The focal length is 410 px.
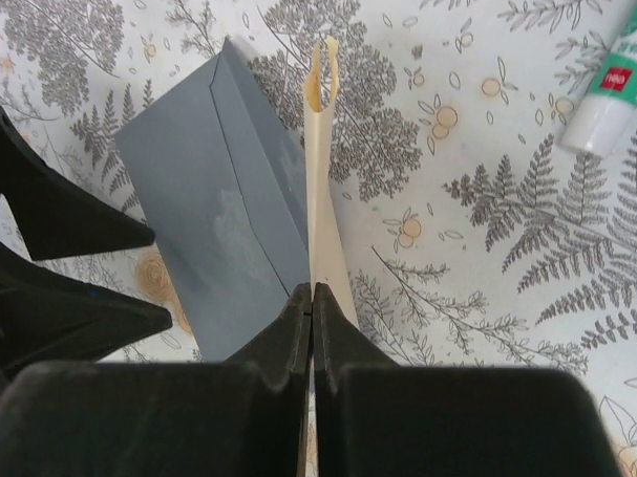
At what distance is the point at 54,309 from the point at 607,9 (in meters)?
0.282

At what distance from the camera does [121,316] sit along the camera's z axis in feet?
0.696

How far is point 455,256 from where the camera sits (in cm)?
21.7

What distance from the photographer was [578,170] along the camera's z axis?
0.623 ft

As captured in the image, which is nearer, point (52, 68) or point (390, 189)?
point (390, 189)

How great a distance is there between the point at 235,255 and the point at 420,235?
0.121 meters

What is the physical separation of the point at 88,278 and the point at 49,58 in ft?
0.579

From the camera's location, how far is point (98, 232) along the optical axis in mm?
277

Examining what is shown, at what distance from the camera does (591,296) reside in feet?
0.638

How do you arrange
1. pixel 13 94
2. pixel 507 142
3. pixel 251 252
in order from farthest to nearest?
pixel 13 94 → pixel 251 252 → pixel 507 142

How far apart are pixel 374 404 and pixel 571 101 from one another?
0.205 metres

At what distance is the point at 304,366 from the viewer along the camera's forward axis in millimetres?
82

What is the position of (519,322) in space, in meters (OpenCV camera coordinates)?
(0.103, 0.043, 0.209)

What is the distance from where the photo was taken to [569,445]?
3.0cm

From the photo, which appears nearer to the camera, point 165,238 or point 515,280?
point 515,280

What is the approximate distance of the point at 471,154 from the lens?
20.7 centimetres

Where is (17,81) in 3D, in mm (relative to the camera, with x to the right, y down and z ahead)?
(-250, -131, 338)
